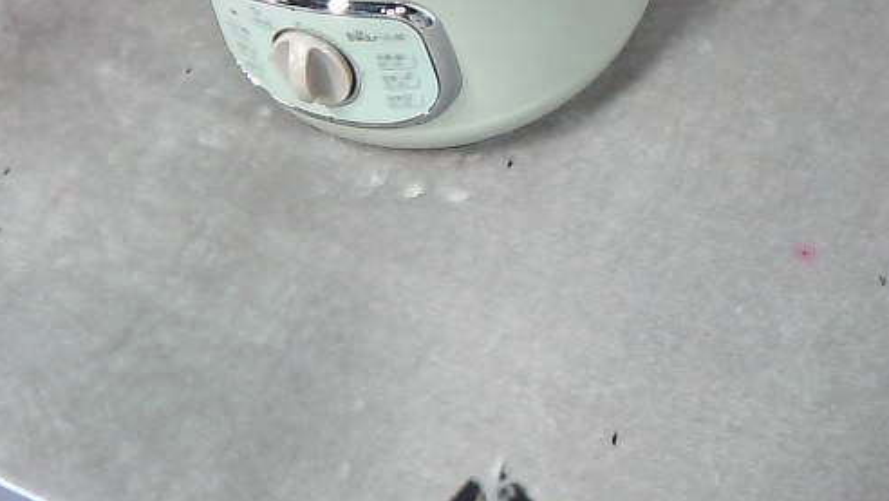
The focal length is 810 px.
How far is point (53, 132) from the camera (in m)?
0.487
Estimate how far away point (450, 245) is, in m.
0.423
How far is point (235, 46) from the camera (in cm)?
39.8
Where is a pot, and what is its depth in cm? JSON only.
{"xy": [432, 18], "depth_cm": 34.8}
